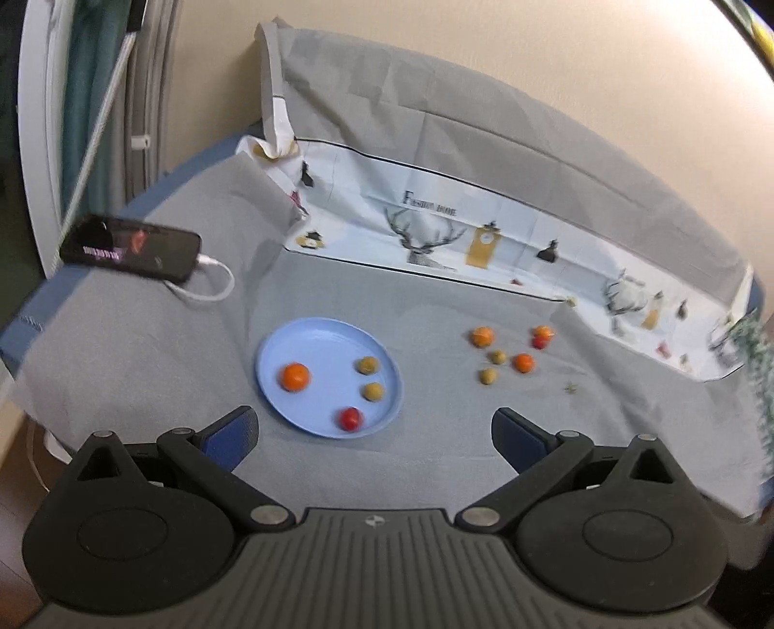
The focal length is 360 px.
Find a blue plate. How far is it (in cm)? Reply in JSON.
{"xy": [329, 346], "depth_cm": 53.2}
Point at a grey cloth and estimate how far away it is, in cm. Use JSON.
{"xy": [382, 101], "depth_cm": 64.1}
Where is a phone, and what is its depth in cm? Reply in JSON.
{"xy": [138, 247], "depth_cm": 31.6}
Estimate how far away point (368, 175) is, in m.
0.717
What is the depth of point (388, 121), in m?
0.661
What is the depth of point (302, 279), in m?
0.632
